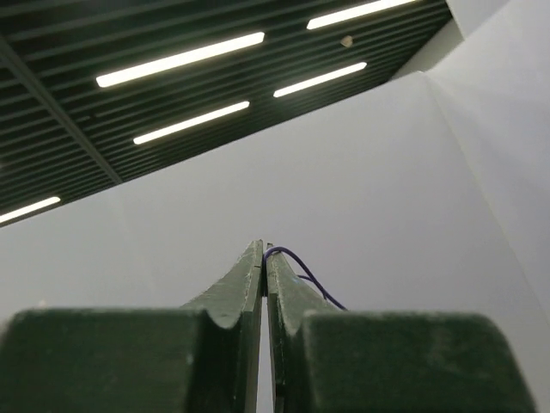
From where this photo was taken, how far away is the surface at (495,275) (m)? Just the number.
0.830
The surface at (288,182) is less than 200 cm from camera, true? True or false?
true
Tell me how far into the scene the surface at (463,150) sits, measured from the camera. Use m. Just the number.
0.869
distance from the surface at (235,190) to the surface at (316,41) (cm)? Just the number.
264.7
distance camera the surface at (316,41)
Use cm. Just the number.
292.4
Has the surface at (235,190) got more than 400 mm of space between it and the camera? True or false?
true
